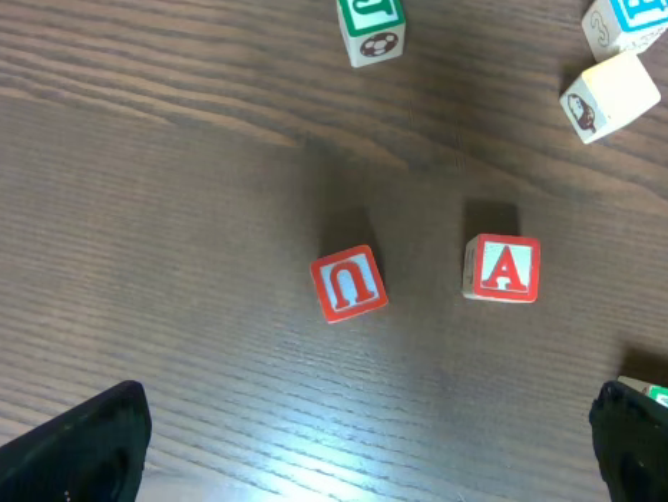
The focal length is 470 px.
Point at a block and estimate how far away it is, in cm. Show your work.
Pixel: (344, 271)
Edges: (338, 252), (359, 315)
Size in the image = √((359 − 338)² + (315 − 252)²) = 66 px
Physical size ≈ 3.1 cm
Distance from the camera = focal length × physical size / size in the image = 470 × 3.1 / 66 = 22.1 cm
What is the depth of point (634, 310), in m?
0.24
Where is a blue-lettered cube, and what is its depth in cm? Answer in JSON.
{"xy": [631, 13], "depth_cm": 23.3}
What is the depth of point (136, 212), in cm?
25.6
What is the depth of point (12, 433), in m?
0.24
